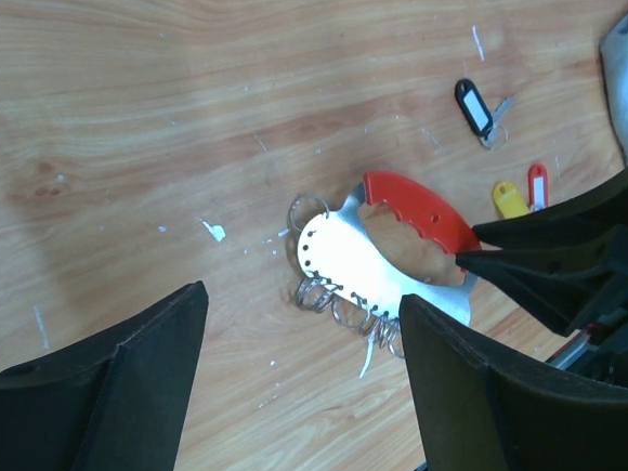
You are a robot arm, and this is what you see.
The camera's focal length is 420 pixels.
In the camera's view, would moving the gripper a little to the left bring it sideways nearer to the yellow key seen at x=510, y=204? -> no
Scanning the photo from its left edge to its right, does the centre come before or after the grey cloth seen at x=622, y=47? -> before
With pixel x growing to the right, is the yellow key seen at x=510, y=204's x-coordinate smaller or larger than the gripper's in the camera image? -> larger
